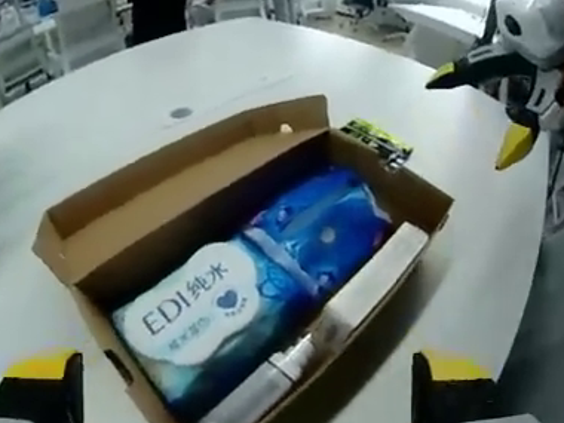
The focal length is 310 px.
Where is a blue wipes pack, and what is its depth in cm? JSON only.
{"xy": [202, 330], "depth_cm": 20.6}
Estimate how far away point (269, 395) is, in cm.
20.2
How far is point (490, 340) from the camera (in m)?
0.230
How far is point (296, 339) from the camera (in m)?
0.246
